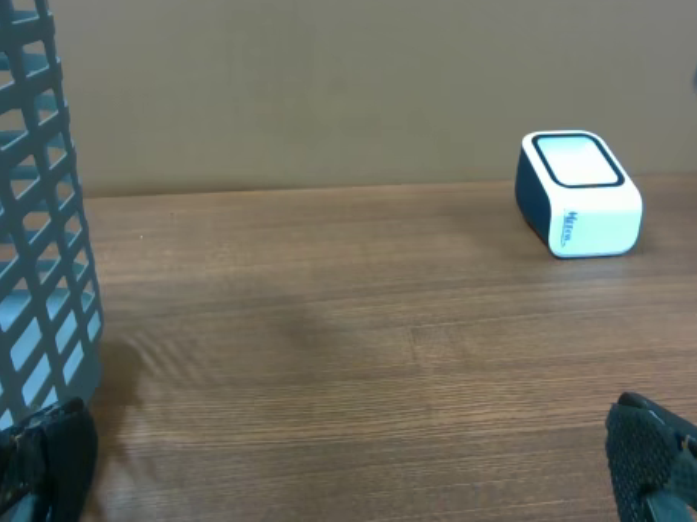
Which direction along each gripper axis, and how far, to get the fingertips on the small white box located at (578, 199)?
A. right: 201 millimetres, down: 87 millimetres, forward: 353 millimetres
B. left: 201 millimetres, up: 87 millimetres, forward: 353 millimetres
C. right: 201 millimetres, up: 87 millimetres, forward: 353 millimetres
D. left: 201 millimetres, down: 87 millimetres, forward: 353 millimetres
A.
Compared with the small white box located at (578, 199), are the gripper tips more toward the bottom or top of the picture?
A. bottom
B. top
A.
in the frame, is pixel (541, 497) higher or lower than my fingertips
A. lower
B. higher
A.
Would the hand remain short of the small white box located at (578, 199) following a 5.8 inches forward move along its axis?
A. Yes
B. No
A.
